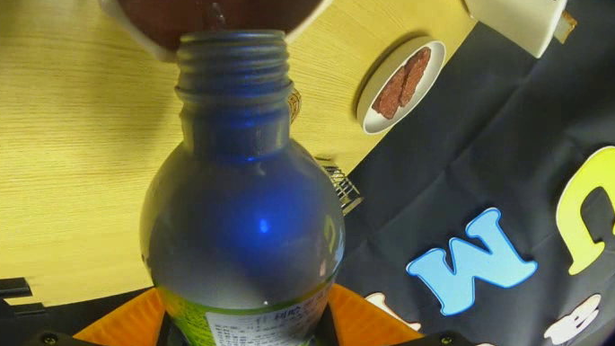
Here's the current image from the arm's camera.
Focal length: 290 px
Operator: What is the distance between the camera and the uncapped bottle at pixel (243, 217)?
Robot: 6.9 cm.
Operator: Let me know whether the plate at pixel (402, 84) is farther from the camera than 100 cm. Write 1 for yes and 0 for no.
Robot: 0
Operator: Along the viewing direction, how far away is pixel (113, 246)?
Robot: 37.2 cm.
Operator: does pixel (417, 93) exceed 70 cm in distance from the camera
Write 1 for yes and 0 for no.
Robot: 0
